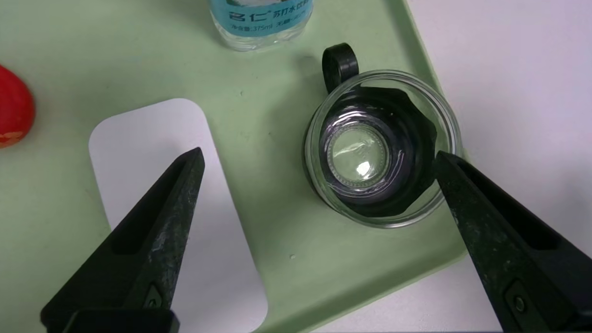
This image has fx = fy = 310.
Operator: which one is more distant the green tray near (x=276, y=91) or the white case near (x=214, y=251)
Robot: The green tray.
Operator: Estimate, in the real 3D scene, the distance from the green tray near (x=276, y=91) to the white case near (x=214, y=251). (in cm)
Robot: 10.2 cm.
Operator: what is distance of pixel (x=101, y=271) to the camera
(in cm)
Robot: 6.9 cm.
